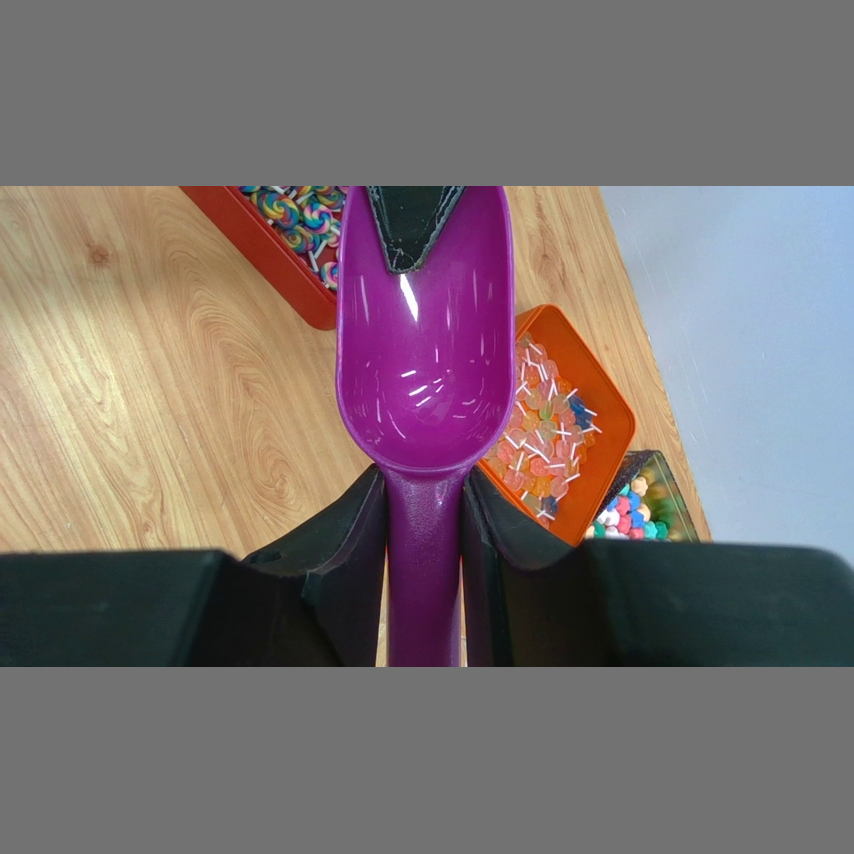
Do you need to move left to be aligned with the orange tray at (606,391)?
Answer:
No.
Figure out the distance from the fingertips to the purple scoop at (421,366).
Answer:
Roughly 3.7 centimeters.
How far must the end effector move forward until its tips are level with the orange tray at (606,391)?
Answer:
Roughly 25.1 centimeters.
